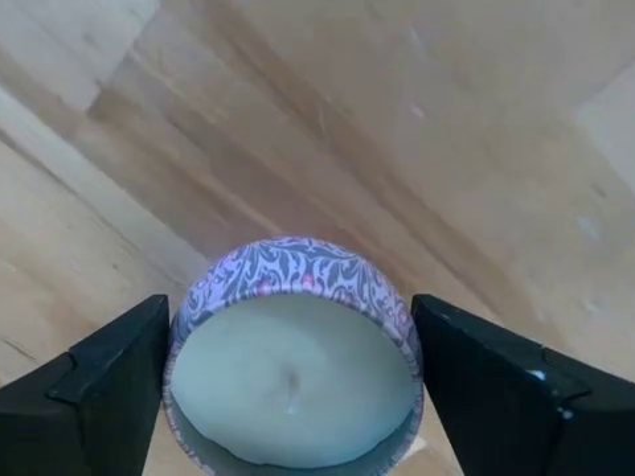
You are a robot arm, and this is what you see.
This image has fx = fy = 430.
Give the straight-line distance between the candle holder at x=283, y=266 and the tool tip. 27 millimetres
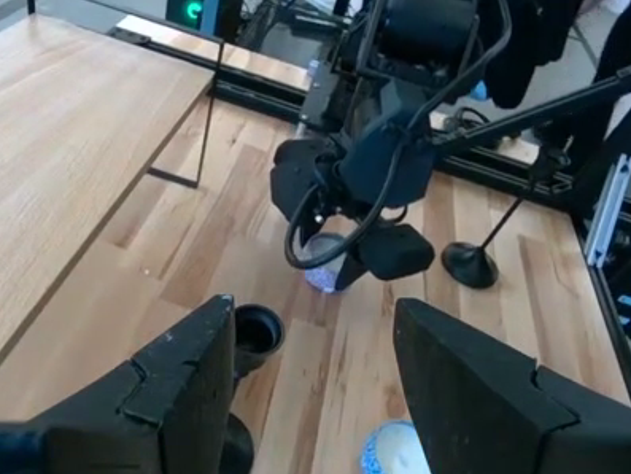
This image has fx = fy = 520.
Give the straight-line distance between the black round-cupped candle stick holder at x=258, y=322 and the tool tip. 179 millimetres
